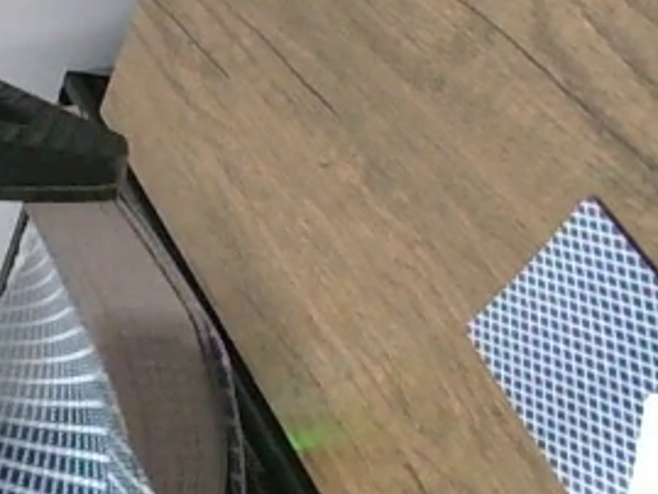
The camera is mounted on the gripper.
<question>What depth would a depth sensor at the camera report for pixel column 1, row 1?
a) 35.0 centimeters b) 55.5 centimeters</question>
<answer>b</answer>
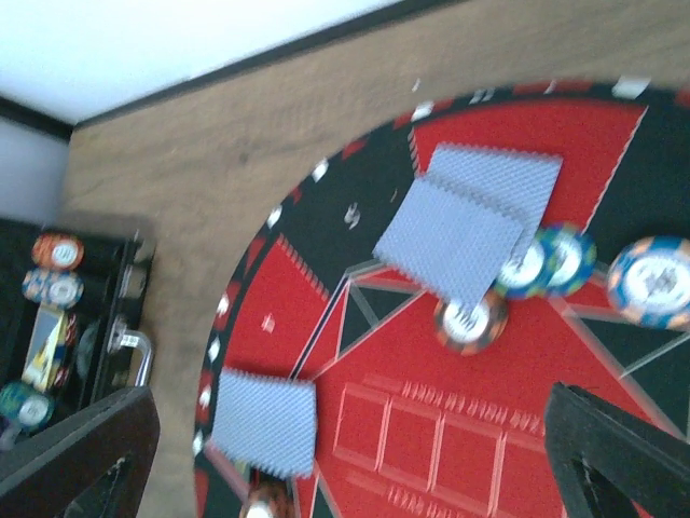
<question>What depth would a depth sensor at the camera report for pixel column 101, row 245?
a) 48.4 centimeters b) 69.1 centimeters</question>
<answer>a</answer>
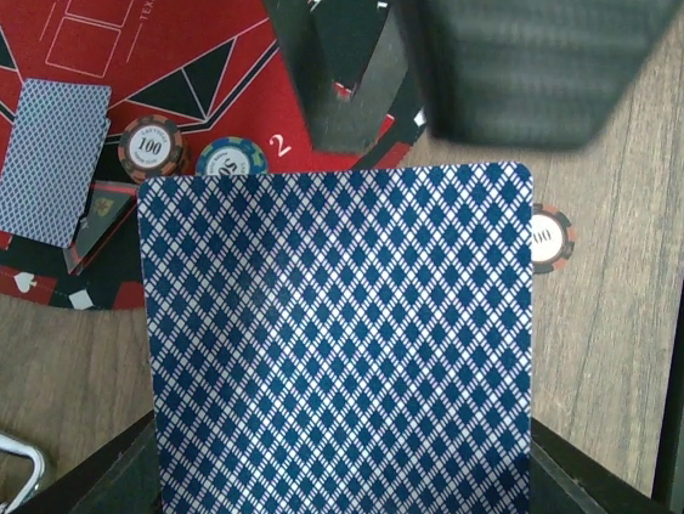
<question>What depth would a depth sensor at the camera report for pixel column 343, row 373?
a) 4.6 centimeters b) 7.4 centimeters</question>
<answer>b</answer>
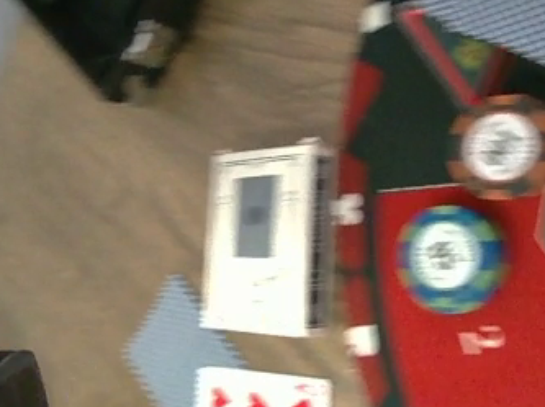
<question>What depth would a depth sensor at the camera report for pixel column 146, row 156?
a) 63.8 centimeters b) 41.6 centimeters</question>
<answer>b</answer>
